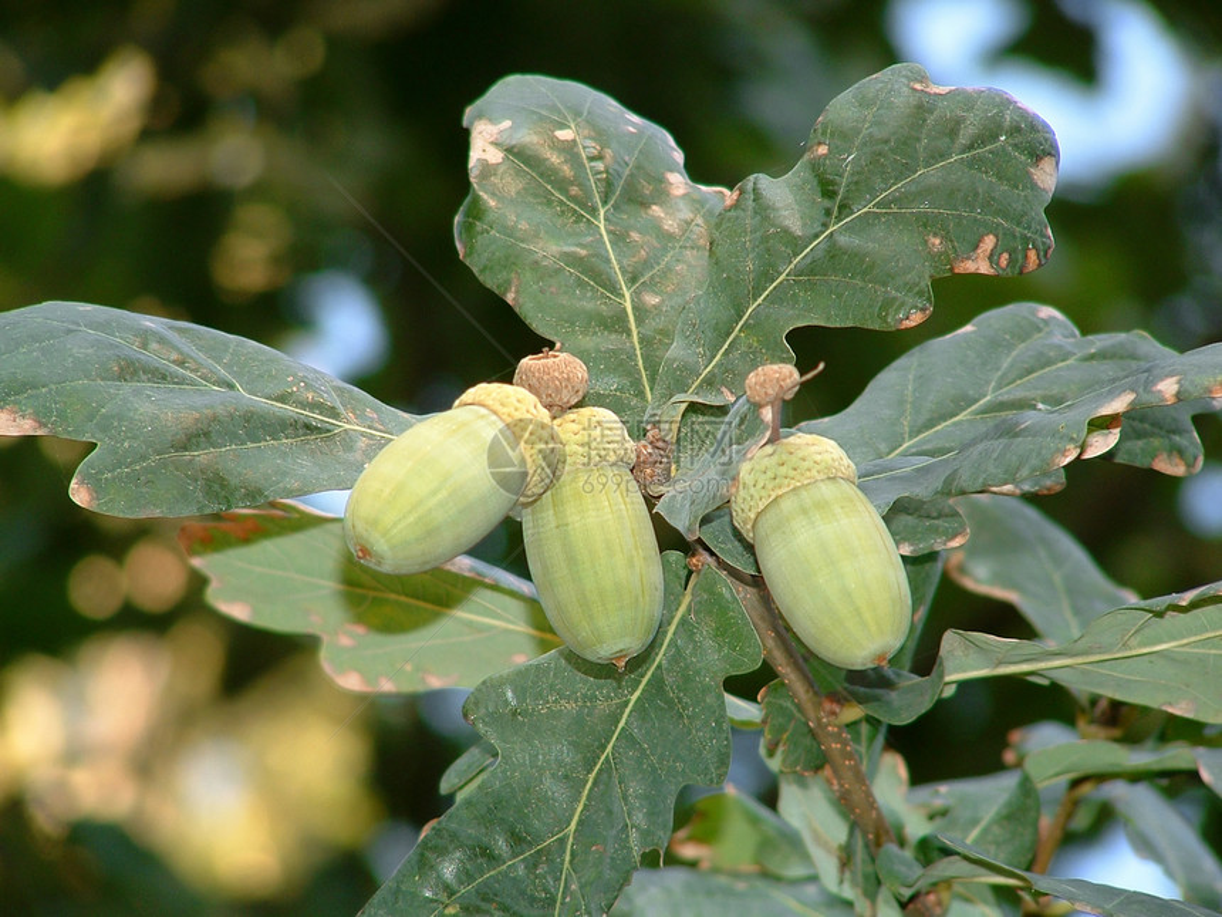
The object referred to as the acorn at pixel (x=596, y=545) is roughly 3.1 cm long.
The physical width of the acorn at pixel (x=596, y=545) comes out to 1.6 cm.
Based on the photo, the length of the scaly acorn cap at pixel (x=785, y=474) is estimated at 1.5 cm.
